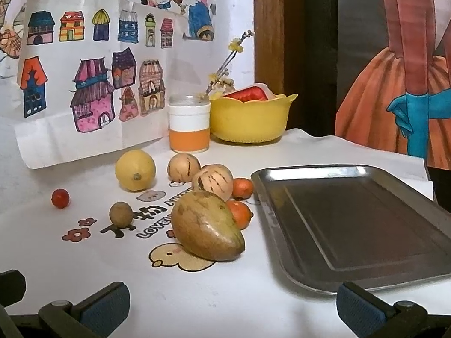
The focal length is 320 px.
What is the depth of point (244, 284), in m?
0.24
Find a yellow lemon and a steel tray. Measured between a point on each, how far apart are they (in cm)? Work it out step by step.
Yellow lemon: at (135, 169), depth ≈ 39.7 cm
Steel tray: at (339, 222), depth ≈ 32.5 cm
Gap across the image ≈ 24.7 cm
Depth gap = 39.7 − 32.5 = 7.2 cm
Straight-line distance = √(gap across the image² + depth gap²) = √(24.7² + 7.2²) = 25.7 cm
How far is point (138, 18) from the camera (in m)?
0.47
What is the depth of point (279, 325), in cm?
19.8
